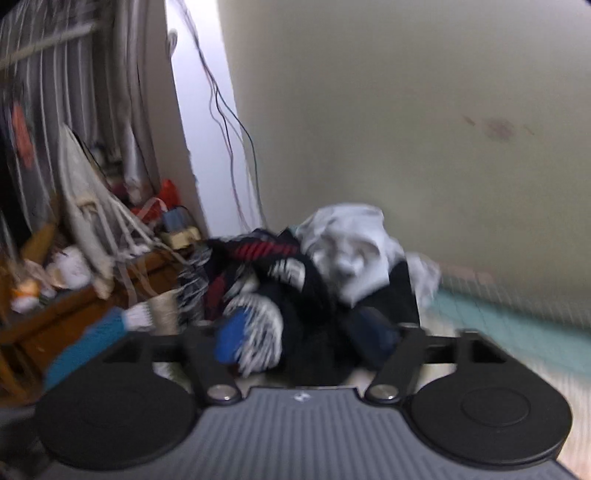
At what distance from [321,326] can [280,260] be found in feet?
0.274

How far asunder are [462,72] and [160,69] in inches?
29.30

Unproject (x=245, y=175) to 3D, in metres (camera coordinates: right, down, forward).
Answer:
(-0.153, -0.188, 0.712)

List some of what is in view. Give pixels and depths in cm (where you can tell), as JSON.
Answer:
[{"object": "patterned garment", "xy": [265, 291]}, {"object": "white garment", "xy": [350, 251], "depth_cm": 36.4}]

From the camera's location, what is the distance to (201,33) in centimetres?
52.8

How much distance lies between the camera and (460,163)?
352mm

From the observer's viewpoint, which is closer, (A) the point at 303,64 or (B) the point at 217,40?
(A) the point at 303,64

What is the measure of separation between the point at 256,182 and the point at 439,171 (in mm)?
494

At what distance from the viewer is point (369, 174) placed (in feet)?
1.632

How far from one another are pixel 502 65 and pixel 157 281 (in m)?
0.830

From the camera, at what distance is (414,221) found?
1.510ft

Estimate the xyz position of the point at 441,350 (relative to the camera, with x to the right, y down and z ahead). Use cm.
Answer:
(4.8, 3.6, 8.0)

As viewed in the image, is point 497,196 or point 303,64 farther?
point 303,64

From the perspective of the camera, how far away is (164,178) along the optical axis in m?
0.819

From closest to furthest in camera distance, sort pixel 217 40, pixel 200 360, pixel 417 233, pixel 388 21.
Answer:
pixel 200 360, pixel 388 21, pixel 417 233, pixel 217 40

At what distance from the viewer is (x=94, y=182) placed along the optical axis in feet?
1.675

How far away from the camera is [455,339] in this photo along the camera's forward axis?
0.080 m

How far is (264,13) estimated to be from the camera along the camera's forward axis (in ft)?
1.569
